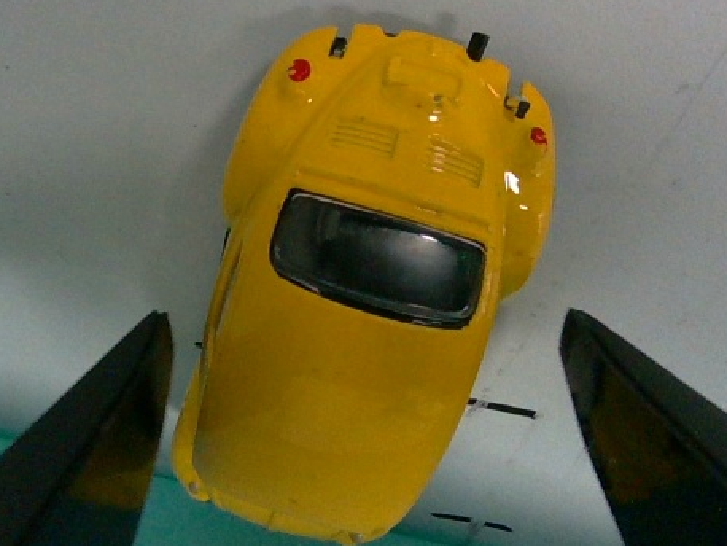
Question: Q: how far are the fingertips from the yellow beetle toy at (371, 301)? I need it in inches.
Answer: 0.9

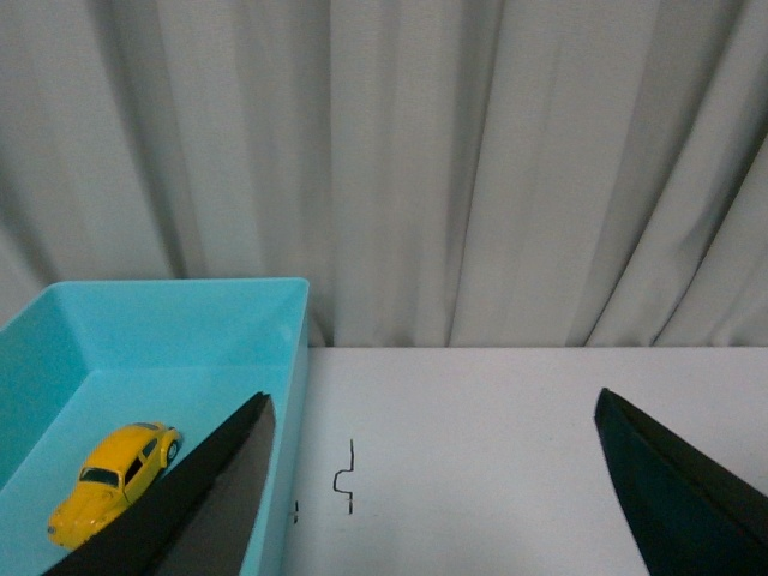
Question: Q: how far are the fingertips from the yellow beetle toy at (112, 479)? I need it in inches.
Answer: 12.5

